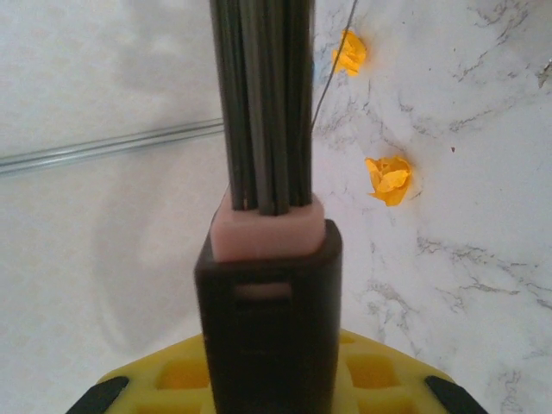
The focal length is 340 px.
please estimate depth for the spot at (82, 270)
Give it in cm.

Its depth is about 78.0 cm.

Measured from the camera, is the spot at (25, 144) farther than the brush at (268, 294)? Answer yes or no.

Yes

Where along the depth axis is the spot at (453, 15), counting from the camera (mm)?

Approximately 180 mm.

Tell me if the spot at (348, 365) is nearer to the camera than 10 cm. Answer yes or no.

Yes

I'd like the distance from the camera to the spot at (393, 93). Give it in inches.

I'd say 9.7 in.

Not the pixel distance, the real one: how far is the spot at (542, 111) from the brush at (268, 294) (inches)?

Straight line: 6.4 in.

